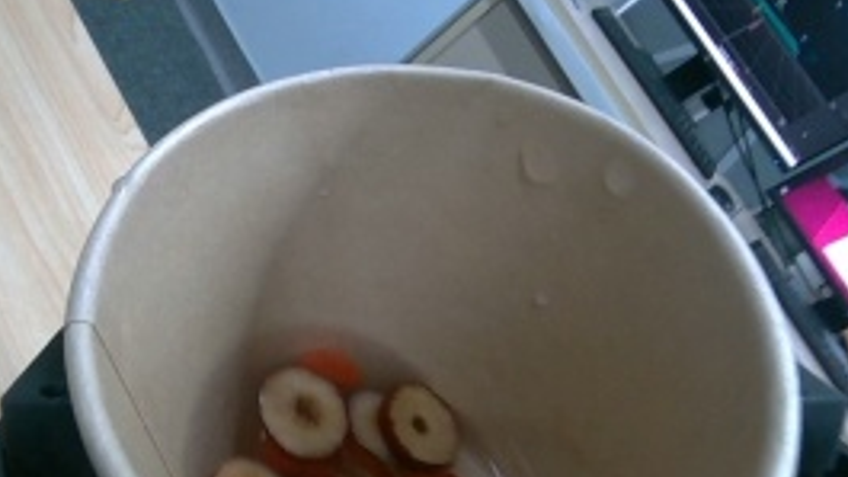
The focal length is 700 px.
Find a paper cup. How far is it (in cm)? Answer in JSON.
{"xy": [411, 216], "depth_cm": 11.6}
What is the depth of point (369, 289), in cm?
12.8
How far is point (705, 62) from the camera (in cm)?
153.5
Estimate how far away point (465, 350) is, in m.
0.130
